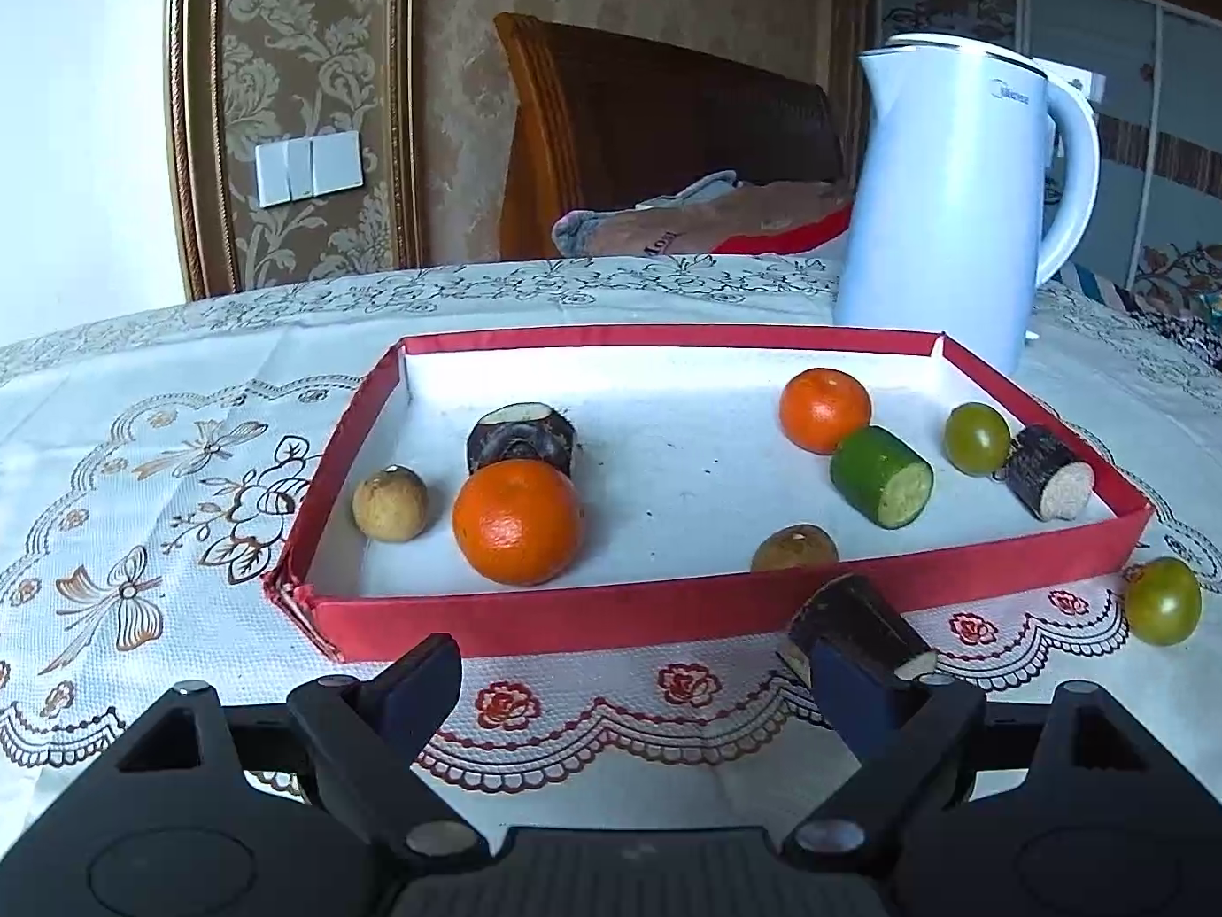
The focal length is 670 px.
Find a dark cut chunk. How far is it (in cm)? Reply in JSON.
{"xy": [522, 436], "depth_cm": 23.5}
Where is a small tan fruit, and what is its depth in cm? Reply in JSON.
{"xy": [390, 502], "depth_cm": 22.0}
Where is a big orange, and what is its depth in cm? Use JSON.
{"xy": [518, 522], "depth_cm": 20.1}
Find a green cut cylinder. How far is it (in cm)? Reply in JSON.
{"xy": [881, 476], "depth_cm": 23.9}
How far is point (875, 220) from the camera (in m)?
0.410
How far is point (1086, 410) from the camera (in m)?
0.375
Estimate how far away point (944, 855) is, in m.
0.053
